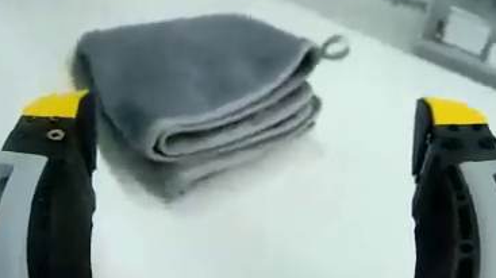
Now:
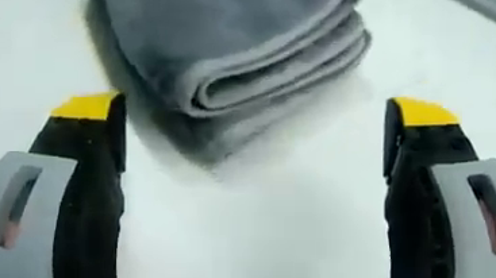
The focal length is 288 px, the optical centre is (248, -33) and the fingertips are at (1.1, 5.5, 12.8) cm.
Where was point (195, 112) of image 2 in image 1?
[155, 157]
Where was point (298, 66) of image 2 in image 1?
[247, 127]
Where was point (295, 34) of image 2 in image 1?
[248, 100]
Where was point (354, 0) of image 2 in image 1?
[305, 73]
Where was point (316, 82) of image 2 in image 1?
[265, 141]
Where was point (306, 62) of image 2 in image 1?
[255, 125]
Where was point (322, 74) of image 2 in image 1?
[269, 135]
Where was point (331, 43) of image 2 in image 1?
[281, 109]
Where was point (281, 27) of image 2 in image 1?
[236, 94]
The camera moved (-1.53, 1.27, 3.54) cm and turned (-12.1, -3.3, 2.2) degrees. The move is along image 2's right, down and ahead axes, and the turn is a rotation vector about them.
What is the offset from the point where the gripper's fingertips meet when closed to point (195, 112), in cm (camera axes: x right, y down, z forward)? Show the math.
Same point in image 1: (155, 157)
Lens distortion: too large to triangulate
Estimated depth ≈ 11.4 cm
Right of the camera ≈ -2.3 cm
Down from the camera ≈ 6.4 cm
From the fingertips = (right, down, depth) - fingertips = (-2.3, 6.4, 11.4) - (1.1, 5.5, 12.8) = (-3.4, 0.9, -1.4) cm
Is that point where the fingertips would close? maybe
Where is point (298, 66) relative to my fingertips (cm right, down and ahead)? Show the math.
Same point in image 1: (247, 127)
Lens distortion: too large to triangulate
Estimated depth ≈ 15.8 cm
Right of the camera ≈ 2.9 cm
Down from the camera ≈ 5.7 cm
From the fingertips = (right, down, depth) - fingertips = (2.9, 5.7, 15.8) - (1.1, 5.5, 12.8) = (1.8, 0.2, 3.0) cm
Is that point where the fingertips would close? no
